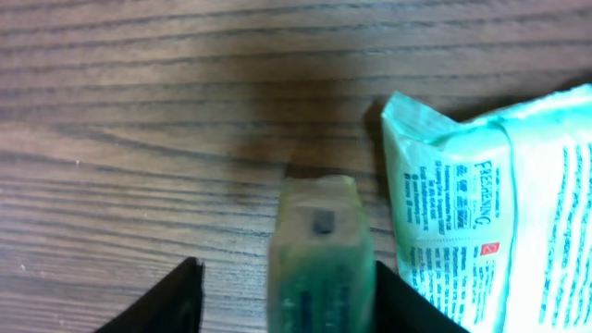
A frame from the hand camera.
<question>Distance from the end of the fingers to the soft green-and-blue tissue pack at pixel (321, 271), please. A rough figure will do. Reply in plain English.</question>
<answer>The distance from the fingertips to the soft green-and-blue tissue pack at pixel (321, 271) is 3 centimeters.</answer>
